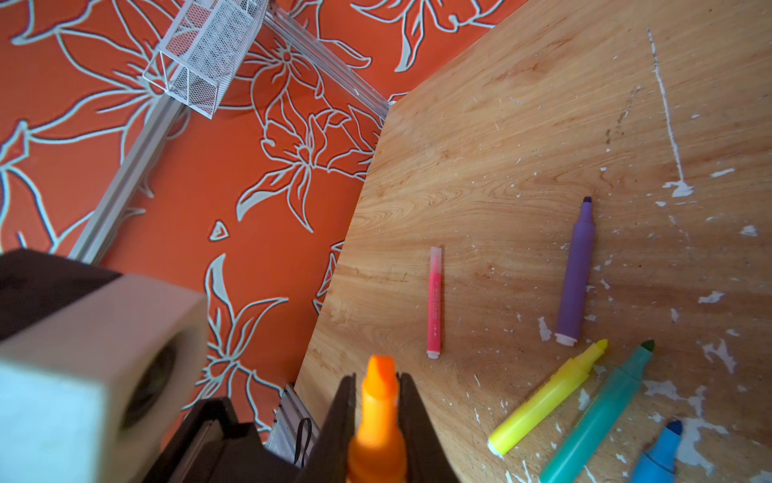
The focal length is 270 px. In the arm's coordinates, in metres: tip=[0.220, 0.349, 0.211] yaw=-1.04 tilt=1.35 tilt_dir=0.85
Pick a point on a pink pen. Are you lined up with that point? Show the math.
Pink pen: at (434, 302)
Where the gripper would land if lowered straight down: (379, 390)
Gap right in the image ≈ -0.124 m, ignoring height (the point only appears right of the landing spot because of the viewpoint)
Gap up in the image ≈ 0.144 m
Image right, in the arm's axes = (cos(yaw), sin(yaw)) = (cos(-1.04), sin(-1.04)) = (0.506, -0.862)
Image up, in the arm's axes = (-sin(yaw), cos(yaw)) = (0.862, 0.506)
Move = gap right × image right + gap up × image up = -0.124 × (0.506, -0.862) + 0.144 × (0.862, 0.506) = (0.061, 0.180) m
Target = tip + move = (0.220, 0.349) + (0.061, 0.180) = (0.281, 0.529) m
Length of the move = √(0.061² + 0.180²) = 0.190 m
Lined up (within 0.02 m)? 0.190 ≥ 0.02, so no
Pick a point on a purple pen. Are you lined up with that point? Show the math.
Purple pen: at (576, 272)
Where the gripper would land if lowered straight down: (379, 390)
Gap right in the image ≈ 0.028 m
Gap up in the image ≈ 0.105 m
Image right, in the arm's axes = (cos(yaw), sin(yaw)) = (cos(-1.04), sin(-1.04)) = (0.506, -0.862)
Image up, in the arm's axes = (-sin(yaw), cos(yaw)) = (0.862, 0.506)
Move = gap right × image right + gap up × image up = 0.028 × (0.506, -0.862) + 0.105 × (0.862, 0.506) = (0.105, 0.029) m
Target = tip + move = (0.220, 0.349) + (0.105, 0.029) = (0.325, 0.378) m
Length of the move = √(0.105² + 0.029²) = 0.109 m
Lined up (within 0.02 m)? 0.109 ≥ 0.02, so no
